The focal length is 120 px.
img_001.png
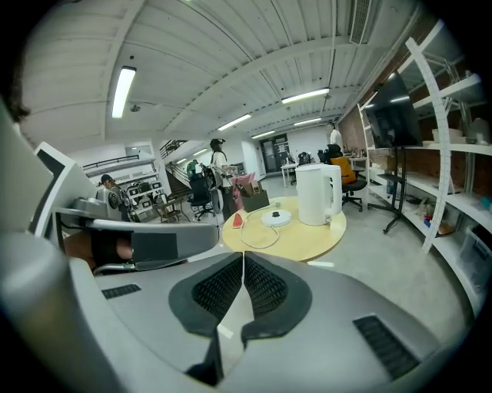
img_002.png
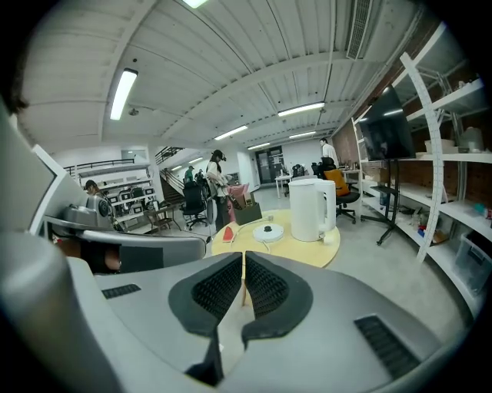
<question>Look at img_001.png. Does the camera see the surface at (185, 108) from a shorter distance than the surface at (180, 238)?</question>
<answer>no</answer>
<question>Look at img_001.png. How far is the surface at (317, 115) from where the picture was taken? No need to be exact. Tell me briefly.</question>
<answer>It's roughly 13 ft from the lens.</answer>
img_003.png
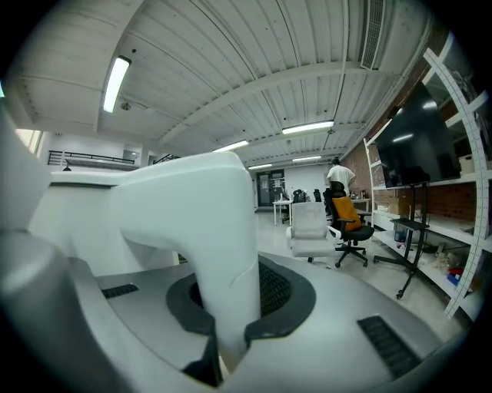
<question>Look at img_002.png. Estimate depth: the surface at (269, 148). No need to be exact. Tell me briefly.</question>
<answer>Estimated at 17 ft.</answer>
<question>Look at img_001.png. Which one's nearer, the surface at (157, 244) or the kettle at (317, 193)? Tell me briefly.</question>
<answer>The surface at (157, 244), it seems.</answer>
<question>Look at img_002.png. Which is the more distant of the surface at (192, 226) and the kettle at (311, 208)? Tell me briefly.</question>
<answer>I think the surface at (192, 226).</answer>
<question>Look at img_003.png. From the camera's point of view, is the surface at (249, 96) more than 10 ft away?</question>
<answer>no</answer>
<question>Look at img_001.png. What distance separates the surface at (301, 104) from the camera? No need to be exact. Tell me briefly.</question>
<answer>The surface at (301, 104) sits about 11 ft away.</answer>
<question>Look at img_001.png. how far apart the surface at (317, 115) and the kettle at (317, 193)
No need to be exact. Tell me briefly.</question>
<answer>That's roughly 19 ft.</answer>
